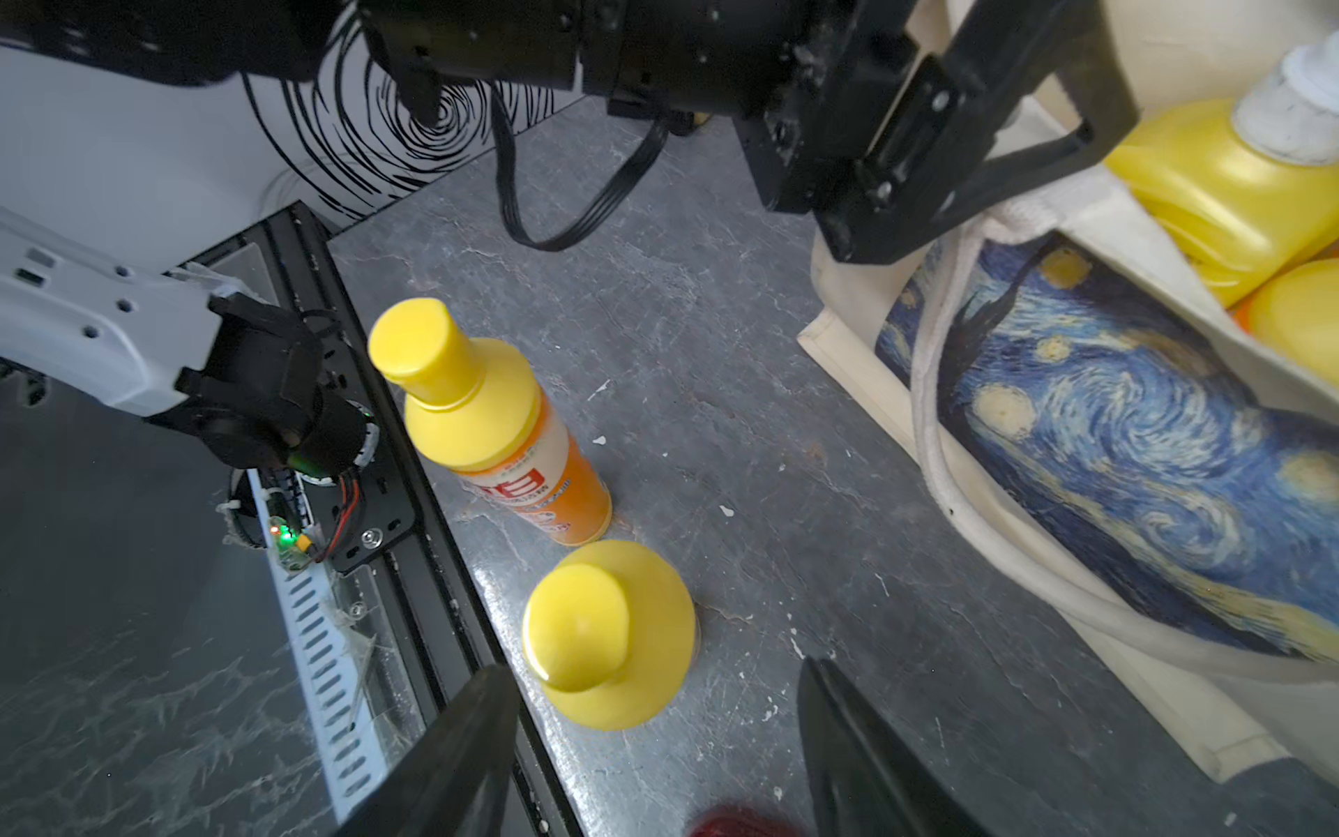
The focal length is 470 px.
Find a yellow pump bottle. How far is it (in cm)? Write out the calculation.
Location: (485, 425)
Edges: (433, 460), (543, 392)
Size in the image = sqrt((543 - 433)^2 + (460 - 392)^2) = 129 px
True size: about 4.9 cm
Distance from the camera = focal length * true size / size in the image = 470 * 4.9 / 129 = 17.9 cm
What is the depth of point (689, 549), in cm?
35.2
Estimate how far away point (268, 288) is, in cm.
49.1
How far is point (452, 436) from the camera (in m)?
0.18
